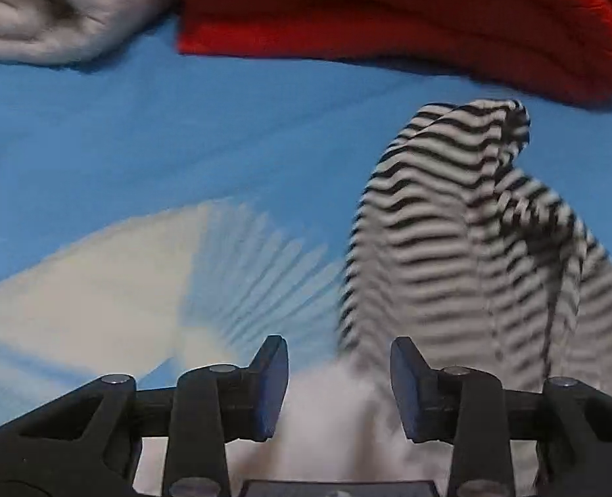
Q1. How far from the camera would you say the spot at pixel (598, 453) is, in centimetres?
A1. 6.1 centimetres

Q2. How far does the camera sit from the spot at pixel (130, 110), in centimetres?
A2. 42.5 centimetres

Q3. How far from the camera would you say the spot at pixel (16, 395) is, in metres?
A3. 0.234 metres

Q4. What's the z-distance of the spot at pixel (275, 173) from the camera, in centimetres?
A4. 38.1 centimetres

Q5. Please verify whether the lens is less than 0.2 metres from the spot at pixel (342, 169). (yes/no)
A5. No

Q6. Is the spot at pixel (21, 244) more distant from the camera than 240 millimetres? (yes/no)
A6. Yes

